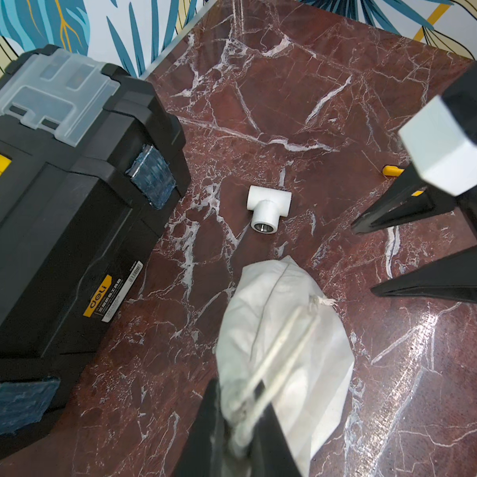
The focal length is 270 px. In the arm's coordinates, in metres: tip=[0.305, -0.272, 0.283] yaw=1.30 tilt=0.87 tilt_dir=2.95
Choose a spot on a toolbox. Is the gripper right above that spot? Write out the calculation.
Toolbox: at (0, 259)
Where the gripper would land: (234, 388)
Gap right in the picture ≈ -0.208 m
Gap up in the picture ≈ 0.081 m
Picture right, in the arm's axes = (cos(yaw), sin(yaw)) = (cos(1.30), sin(1.30)) = (0.267, 0.964)
Picture up, in the arm's axes = (-sin(yaw), cos(yaw)) = (-0.964, 0.267)
Move = gap right · picture right + gap up · picture up = -0.208 · (0.267, 0.964) + 0.081 · (-0.964, 0.267) = (-0.134, -0.179) m
Target = tip + move = (0.305, -0.272) + (-0.134, -0.179) = (0.171, -0.451) m
Length of the move = √((-0.134)² + (-0.179)²) = 0.224 m
Lined up (within 0.02 m)? 0.224 ≥ 0.02, so no
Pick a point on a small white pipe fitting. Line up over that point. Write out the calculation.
Small white pipe fitting: at (267, 201)
Where the gripper would land: (234, 388)
Gap right in the picture ≈ 0.026 m
Gap up in the picture ≈ 0.200 m
Picture right, in the arm's axes = (cos(yaw), sin(yaw)) = (cos(1.30), sin(1.30)) = (0.267, 0.964)
Picture up, in the arm's axes = (-sin(yaw), cos(yaw)) = (-0.964, 0.267)
Move = gap right · picture right + gap up · picture up = 0.026 · (0.267, 0.964) + 0.200 · (-0.964, 0.267) = (-0.186, 0.078) m
Target = tip + move = (0.305, -0.272) + (-0.186, 0.078) = (0.119, -0.194) m
Length of the move = √((-0.186)² + 0.078²) = 0.202 m
Lined up before the move (within 0.02 m)? 0.202 ≥ 0.02, so no
